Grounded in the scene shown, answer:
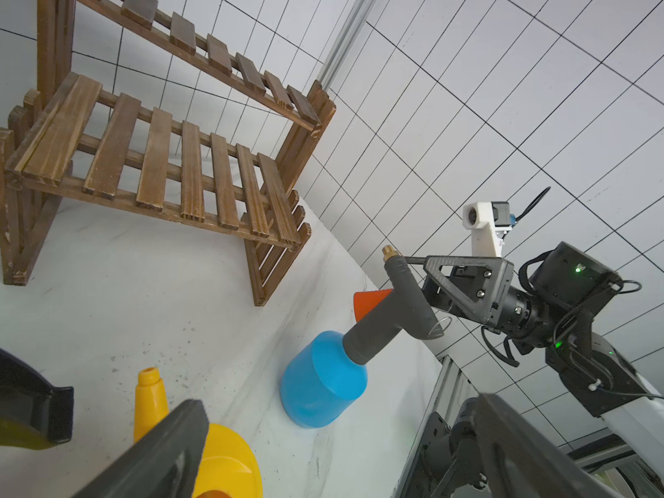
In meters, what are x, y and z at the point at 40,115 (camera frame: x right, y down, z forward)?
(-0.282, -0.121, 0.264)

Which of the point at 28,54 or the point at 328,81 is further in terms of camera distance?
the point at 328,81

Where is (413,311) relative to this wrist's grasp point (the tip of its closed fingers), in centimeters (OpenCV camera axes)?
(8.5, 0.9, 19.4)

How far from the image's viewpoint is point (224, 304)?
1.413 ft

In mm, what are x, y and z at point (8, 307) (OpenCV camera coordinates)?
(-328, 56, 276)

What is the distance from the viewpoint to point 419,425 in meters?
0.51

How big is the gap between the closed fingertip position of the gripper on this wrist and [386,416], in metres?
0.46

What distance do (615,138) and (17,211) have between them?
840 mm

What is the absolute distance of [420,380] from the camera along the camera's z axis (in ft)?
1.96

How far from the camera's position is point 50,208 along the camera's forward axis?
1.136 feet

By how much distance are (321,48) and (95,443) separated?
2.578 ft

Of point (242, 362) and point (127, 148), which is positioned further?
point (242, 362)

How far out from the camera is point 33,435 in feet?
0.43

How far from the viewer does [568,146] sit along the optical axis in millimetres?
526

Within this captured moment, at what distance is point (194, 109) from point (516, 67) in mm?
647

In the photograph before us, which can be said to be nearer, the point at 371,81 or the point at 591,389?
the point at 591,389

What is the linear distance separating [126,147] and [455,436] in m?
0.38

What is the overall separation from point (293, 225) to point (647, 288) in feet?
2.06

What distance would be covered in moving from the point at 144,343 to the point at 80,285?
10.0 cm

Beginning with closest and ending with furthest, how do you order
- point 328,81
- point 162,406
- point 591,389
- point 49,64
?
point 162,406 < point 49,64 < point 591,389 < point 328,81

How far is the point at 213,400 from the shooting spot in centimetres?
33.6

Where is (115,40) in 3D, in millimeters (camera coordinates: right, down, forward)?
(-332, -299, 422)

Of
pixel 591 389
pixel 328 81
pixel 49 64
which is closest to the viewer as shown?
pixel 49 64

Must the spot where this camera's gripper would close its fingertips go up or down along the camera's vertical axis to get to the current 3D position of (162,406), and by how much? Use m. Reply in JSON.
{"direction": "down", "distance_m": 0.070}

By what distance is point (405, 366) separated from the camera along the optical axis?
59.9 centimetres

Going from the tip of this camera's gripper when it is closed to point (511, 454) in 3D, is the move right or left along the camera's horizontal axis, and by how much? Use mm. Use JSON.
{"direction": "right", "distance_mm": 47}

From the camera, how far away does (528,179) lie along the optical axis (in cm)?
56.7
